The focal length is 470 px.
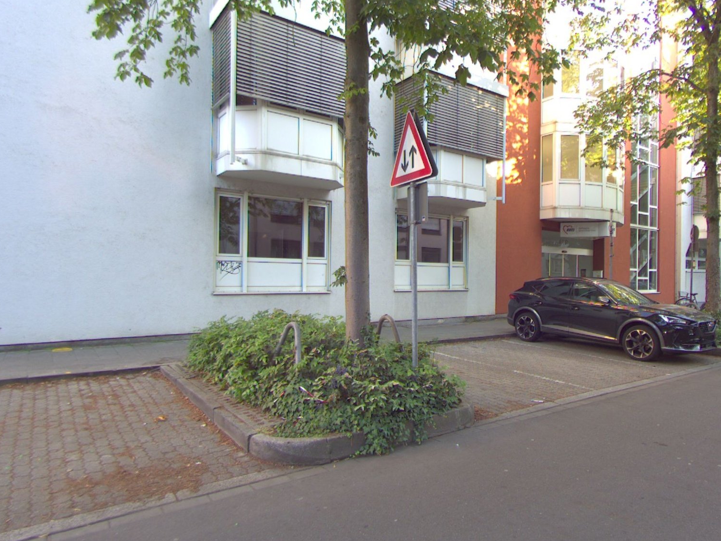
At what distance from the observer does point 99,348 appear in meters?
8.42

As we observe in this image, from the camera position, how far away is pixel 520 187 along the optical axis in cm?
1584

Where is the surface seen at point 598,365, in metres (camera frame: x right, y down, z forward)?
(4.11, 1.57, 7.88)

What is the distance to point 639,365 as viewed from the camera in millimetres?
7990

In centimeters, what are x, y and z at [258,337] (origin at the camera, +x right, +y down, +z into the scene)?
(-122, 77, 579)

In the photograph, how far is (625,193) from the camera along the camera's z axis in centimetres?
1974

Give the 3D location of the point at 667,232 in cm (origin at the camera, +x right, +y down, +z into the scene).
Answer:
(1485, -179, 2190)

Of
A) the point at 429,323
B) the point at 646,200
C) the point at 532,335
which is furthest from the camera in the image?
the point at 646,200

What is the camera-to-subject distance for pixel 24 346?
27.3 ft

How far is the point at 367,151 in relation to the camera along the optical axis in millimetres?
5183

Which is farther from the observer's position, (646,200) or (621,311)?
(646,200)

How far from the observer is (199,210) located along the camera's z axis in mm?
9842

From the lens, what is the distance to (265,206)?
14.8 meters

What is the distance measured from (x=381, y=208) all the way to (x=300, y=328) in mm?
7098

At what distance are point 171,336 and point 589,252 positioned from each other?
1641 centimetres

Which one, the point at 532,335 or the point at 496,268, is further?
the point at 496,268

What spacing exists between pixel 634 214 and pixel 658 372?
15.3m

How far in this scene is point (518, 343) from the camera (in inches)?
405

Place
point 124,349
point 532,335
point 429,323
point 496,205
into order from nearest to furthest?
point 124,349 < point 532,335 < point 429,323 < point 496,205

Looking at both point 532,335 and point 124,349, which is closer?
point 124,349

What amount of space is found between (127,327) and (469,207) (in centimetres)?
957

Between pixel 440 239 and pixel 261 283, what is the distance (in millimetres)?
7487

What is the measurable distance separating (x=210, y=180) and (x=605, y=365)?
8282 millimetres
